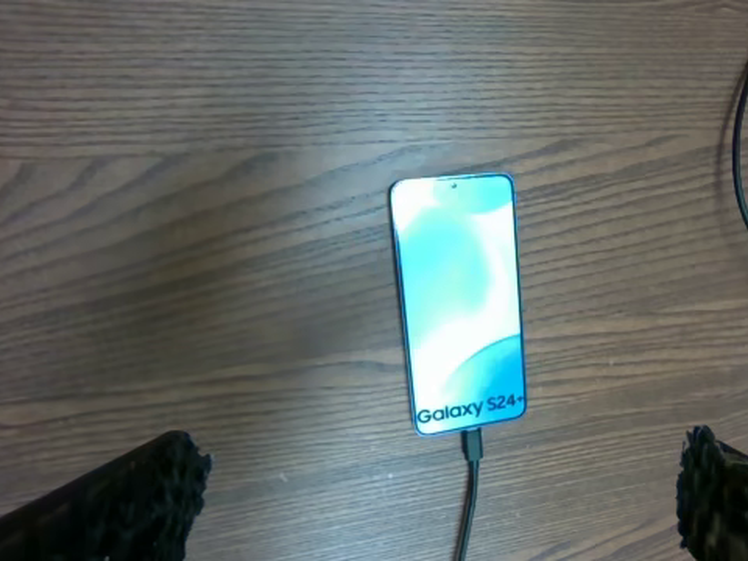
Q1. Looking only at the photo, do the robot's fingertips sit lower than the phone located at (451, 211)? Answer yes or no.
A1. Yes

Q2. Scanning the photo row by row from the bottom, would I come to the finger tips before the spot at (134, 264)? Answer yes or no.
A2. Yes

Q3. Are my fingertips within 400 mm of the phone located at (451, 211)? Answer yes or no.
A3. Yes

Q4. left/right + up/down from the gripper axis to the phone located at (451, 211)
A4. Right: 3 mm, then down: 23 mm

